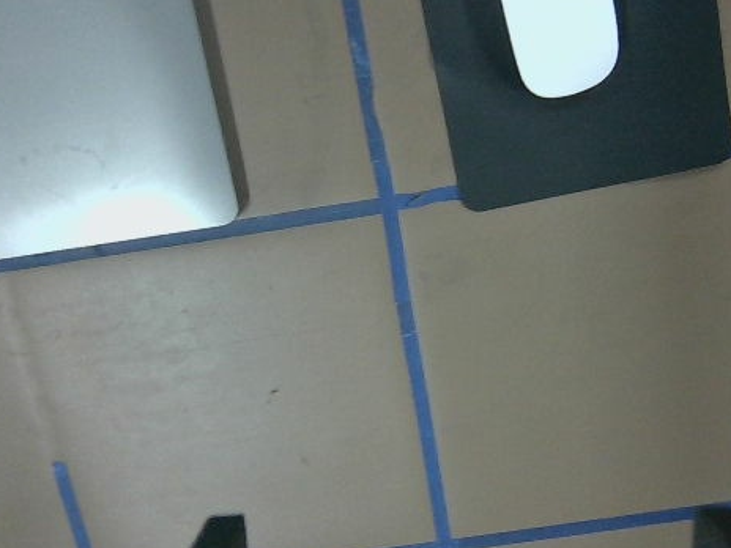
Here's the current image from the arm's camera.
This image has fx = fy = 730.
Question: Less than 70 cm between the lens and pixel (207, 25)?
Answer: yes

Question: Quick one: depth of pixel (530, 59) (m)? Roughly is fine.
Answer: 0.39 m

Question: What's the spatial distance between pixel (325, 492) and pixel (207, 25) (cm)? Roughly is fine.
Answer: 30 cm

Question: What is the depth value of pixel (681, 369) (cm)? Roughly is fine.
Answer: 46 cm

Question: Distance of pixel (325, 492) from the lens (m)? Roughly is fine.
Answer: 0.50 m

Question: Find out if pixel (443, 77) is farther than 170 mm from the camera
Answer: yes

